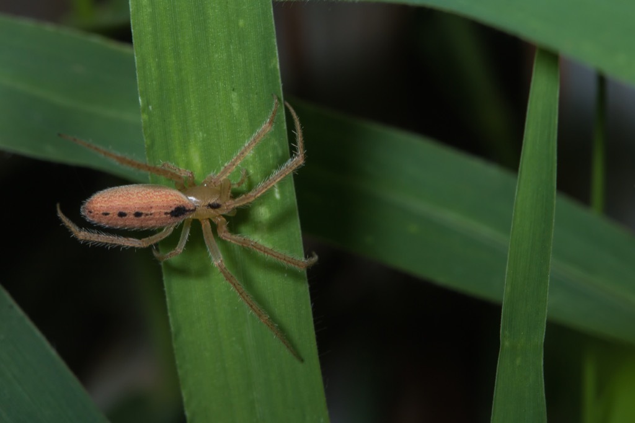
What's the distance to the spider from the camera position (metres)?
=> Roughly 0.058m from the viewpoint.
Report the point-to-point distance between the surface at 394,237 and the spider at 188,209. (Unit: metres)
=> roughly 0.015m
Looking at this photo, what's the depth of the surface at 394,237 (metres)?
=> 0.062m, roughly.
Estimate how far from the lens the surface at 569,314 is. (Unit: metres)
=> Roughly 0.060m from the viewpoint.
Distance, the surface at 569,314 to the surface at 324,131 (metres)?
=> Roughly 0.023m.
